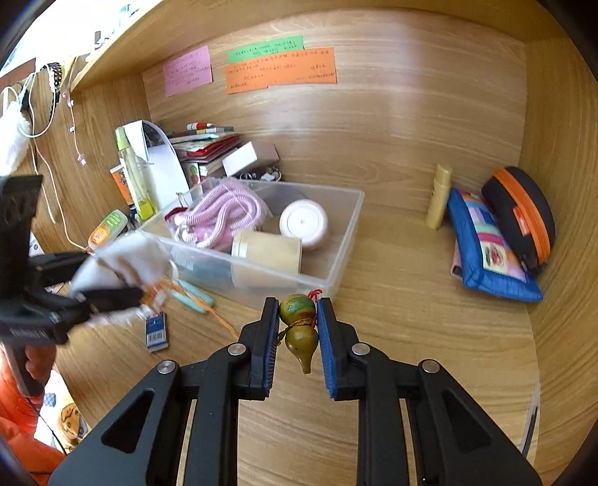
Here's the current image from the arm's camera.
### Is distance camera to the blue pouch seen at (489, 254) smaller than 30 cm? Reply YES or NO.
YES

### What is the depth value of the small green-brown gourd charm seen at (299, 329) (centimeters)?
10.6 cm

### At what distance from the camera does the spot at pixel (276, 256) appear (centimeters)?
22.4 cm

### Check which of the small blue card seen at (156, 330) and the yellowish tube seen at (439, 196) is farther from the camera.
the yellowish tube

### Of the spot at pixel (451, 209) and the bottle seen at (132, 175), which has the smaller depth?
the spot at pixel (451, 209)

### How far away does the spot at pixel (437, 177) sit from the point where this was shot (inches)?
10.9 in

